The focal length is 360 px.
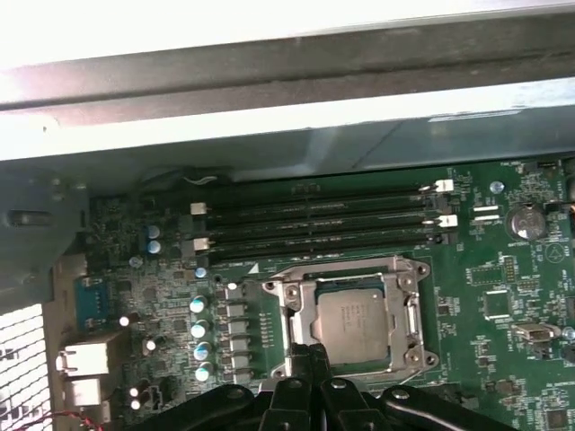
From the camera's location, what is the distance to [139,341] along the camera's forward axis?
219 millimetres

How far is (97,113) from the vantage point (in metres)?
0.072

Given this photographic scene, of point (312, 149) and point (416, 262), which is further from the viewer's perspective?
point (416, 262)

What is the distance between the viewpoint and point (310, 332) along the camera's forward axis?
0.210 m

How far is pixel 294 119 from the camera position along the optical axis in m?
0.072

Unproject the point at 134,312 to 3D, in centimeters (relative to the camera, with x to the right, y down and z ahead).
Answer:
(-9.5, 5.7, 21.9)

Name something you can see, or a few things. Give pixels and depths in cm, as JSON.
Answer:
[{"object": "green circuit board", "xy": [503, 286], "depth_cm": 21.9}]

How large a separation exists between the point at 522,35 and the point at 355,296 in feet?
0.534

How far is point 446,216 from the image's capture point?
0.202 m

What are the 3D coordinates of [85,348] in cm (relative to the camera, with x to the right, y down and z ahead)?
(-10.9, 7.0, 18.9)

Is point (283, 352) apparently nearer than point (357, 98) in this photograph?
No

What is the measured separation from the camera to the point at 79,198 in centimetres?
17.5

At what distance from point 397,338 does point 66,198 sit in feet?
0.632

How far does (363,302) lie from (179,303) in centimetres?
11.2

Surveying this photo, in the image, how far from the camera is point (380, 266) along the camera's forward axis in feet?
0.713

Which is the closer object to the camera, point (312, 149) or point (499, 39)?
point (499, 39)

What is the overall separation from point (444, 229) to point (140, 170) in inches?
6.61

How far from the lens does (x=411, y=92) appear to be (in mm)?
72
